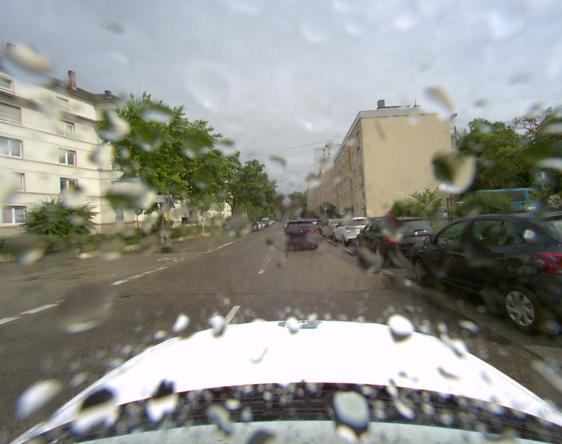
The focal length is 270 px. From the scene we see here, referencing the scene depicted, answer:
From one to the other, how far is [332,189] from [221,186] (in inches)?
2199

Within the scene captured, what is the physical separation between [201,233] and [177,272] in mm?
25032

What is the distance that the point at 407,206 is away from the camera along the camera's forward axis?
76.2 ft

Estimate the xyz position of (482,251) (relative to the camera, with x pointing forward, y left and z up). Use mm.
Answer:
(3904, -3046, -433)

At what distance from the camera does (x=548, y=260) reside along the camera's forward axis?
289 cm

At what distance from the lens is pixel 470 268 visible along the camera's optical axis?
4.10 m

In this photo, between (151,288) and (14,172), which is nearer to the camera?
(151,288)

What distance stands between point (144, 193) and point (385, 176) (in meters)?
30.3

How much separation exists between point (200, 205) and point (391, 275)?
87.9 feet

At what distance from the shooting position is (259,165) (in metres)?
49.9

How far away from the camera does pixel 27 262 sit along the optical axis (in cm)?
1384

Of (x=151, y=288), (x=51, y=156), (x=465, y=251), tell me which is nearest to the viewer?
(x=465, y=251)

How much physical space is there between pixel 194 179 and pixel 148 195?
4.59 metres

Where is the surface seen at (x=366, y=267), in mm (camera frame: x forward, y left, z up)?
(8227, -2660, -1382)

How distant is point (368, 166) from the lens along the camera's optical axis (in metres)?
37.0

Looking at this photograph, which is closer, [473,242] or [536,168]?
[473,242]

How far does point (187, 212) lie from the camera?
164 ft

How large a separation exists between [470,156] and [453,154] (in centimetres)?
222

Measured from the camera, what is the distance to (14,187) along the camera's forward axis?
25756mm

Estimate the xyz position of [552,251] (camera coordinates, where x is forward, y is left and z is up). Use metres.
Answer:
(2.93, -3.12, -0.34)

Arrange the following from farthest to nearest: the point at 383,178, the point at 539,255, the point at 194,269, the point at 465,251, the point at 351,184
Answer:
the point at 351,184 → the point at 383,178 → the point at 194,269 → the point at 465,251 → the point at 539,255

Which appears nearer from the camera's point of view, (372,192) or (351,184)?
(372,192)

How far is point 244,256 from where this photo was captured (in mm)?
12253
